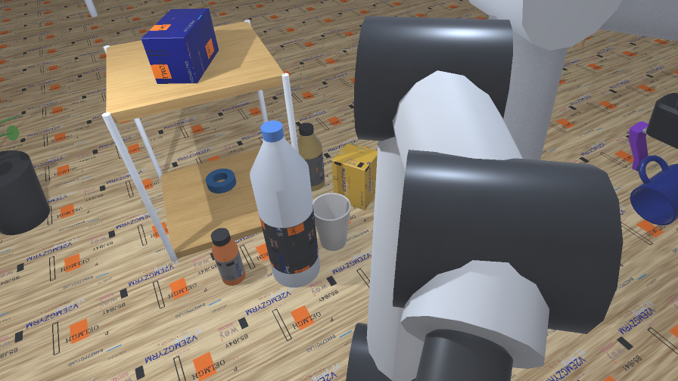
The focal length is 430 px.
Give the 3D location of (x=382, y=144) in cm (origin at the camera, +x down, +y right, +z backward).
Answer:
(-4.0, 3.8, -37.6)

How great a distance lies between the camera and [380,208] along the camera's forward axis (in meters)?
0.40

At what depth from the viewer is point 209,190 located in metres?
0.93

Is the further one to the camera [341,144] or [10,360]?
[341,144]

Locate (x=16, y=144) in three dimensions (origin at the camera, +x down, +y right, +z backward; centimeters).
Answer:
(-12.5, -86.4, -113.9)

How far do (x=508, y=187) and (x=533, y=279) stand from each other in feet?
0.17

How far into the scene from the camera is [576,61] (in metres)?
1.36

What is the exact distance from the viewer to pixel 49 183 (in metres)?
1.01

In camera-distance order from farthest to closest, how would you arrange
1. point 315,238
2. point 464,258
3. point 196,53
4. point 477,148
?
point 315,238 > point 196,53 > point 477,148 > point 464,258

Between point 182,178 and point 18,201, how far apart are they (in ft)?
1.01

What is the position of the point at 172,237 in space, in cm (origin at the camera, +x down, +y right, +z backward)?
(9.3, -32.7, -83.7)

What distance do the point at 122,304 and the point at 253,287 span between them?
0.23 meters

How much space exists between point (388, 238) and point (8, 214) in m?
0.83

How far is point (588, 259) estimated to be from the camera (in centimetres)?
22.1

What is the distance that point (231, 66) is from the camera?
0.70 meters

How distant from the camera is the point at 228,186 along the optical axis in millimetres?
926

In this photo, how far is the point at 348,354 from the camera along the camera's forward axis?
0.66 m

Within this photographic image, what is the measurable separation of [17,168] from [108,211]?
0.18 m

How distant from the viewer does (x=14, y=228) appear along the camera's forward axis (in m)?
0.87

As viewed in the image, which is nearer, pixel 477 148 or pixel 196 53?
pixel 477 148

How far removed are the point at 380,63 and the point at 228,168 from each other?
73.2cm

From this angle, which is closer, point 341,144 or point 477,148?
point 477,148

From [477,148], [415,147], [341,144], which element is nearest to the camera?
[477,148]
